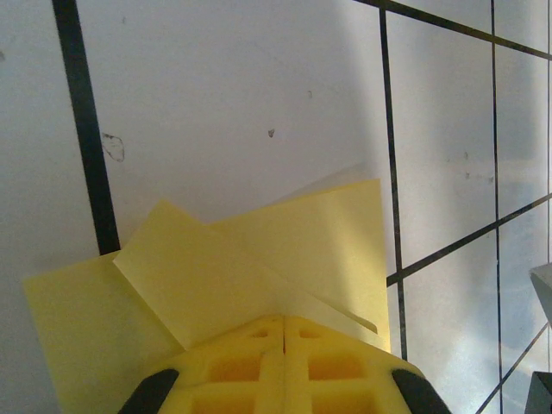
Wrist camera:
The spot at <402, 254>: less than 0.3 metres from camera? yes
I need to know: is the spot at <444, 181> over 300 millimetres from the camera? no
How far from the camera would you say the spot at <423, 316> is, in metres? Roughly 0.146 metres from the viewpoint.
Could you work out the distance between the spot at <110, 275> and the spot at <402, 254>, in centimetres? The distance is about 10.6 centimetres.
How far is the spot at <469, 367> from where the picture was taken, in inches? The spot at <469, 367> sits about 7.0 inches away.
